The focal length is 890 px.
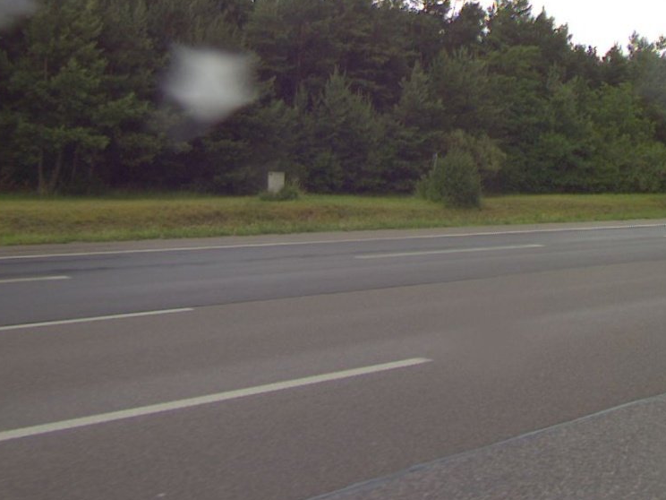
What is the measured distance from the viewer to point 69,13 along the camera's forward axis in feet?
105

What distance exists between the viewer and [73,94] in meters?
32.1

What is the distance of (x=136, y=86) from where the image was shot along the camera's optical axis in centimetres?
3816

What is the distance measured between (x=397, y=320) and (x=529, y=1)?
57902mm

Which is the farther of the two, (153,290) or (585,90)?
(585,90)

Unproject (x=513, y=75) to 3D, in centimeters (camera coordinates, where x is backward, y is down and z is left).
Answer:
(-5590, -1059, -1140)

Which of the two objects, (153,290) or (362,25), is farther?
(362,25)

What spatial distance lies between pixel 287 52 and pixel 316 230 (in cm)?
2622

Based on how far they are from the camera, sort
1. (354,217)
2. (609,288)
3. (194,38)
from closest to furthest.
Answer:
1. (609,288)
2. (354,217)
3. (194,38)

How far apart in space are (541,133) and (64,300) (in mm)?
48278

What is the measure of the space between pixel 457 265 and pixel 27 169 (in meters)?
26.7

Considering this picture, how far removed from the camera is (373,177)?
44310mm

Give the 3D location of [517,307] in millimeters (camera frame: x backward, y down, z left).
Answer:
(-10283, 619, -2101)

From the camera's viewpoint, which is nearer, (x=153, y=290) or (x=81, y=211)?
(x=153, y=290)

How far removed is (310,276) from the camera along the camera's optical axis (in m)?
13.5

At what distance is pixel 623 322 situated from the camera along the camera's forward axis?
9.29 meters

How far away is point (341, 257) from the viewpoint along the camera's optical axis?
54.8 feet

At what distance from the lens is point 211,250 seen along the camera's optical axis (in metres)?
18.2

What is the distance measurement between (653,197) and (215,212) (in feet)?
95.1

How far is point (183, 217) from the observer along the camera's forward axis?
28.5m

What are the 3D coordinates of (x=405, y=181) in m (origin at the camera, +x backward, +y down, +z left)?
(-44.43, -3.31, -3.65)

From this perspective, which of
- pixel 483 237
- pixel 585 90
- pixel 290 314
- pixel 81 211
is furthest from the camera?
pixel 585 90

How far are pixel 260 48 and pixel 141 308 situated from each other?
4025cm
